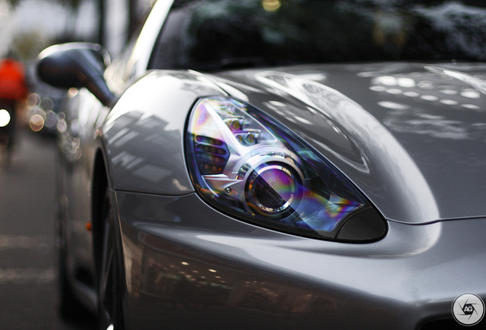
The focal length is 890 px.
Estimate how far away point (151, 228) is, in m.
2.119
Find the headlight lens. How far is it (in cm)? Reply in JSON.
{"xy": [265, 171], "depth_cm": 214.9}
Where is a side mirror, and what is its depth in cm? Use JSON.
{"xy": [76, 68], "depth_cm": 307.5}
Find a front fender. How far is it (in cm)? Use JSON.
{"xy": [153, 132], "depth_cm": 227.9}
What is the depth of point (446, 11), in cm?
334.9
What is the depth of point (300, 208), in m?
2.108
